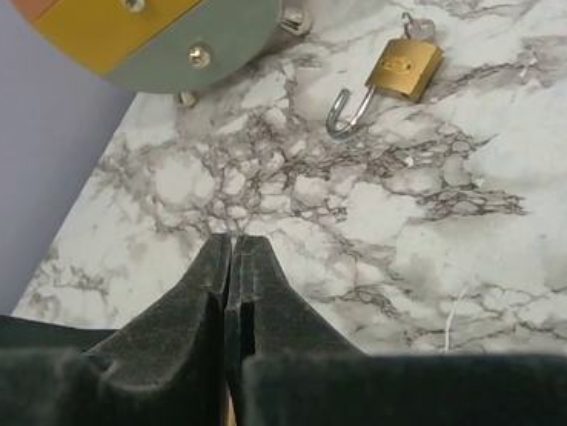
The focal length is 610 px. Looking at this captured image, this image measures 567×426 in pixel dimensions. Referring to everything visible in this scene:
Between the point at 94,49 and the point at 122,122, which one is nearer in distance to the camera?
the point at 94,49

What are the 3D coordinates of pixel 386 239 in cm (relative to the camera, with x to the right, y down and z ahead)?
(6.3, 1.6, 37.9)

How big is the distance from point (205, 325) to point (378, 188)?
322 mm

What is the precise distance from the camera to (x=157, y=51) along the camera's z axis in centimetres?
54.7

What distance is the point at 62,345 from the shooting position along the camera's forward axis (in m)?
0.186

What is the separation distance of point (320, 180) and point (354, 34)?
141 millimetres

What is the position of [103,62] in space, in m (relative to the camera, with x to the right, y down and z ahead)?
(-0.171, -0.143, 0.562)

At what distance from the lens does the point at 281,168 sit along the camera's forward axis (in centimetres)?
48.4

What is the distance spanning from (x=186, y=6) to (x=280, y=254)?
23.1cm

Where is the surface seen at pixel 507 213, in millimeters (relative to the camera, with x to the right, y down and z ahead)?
(121, 0, 331)

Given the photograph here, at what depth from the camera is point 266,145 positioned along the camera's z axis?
51.0 cm

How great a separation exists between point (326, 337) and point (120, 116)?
0.744m

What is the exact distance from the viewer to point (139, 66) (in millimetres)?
565

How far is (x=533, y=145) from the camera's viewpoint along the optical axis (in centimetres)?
33.9

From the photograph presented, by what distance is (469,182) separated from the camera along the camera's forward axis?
0.356 m

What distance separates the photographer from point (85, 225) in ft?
2.225

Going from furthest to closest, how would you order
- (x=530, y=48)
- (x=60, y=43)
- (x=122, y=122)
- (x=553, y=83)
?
1. (x=122, y=122)
2. (x=60, y=43)
3. (x=530, y=48)
4. (x=553, y=83)

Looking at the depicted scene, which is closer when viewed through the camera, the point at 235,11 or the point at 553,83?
the point at 553,83

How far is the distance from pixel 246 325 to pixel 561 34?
1.125 ft

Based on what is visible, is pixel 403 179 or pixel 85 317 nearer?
pixel 403 179

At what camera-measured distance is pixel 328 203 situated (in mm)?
429

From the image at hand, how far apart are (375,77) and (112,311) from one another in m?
0.314

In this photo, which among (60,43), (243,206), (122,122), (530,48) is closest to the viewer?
(530,48)
